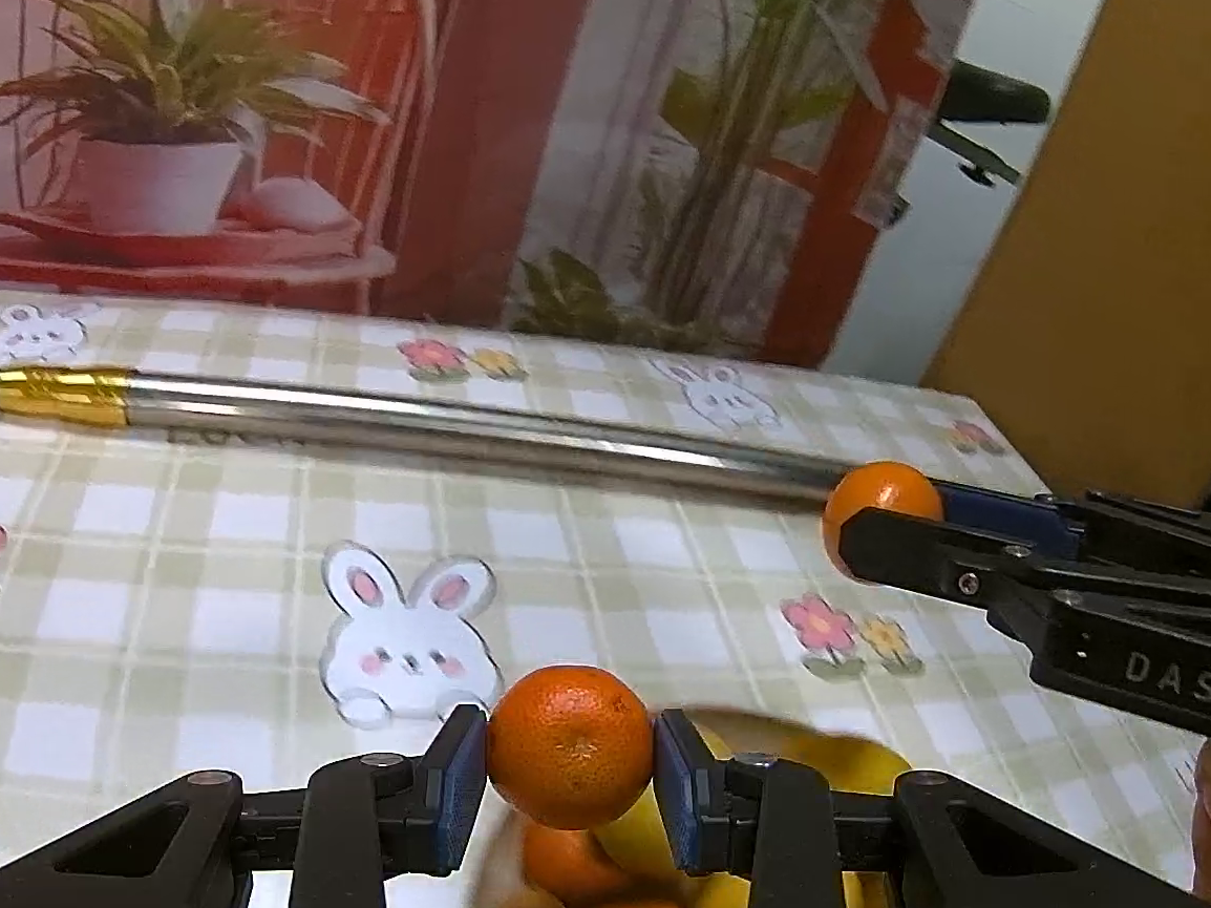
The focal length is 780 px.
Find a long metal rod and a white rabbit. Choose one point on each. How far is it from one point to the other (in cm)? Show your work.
Long metal rod: pixel (110, 399), depth ≈ 33.8 cm
White rabbit: pixel (397, 660), depth ≈ 29.8 cm
Difference in the image plane ≈ 19.8 cm
Depth difference = 33.8 − 29.8 = 4.0 cm
Total distance = √(difference in the image plane² + depth difference²) = √(19.8² + 4.0²) = 20.2 cm
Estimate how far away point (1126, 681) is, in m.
0.12
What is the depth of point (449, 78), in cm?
55.9
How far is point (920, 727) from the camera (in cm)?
34.4
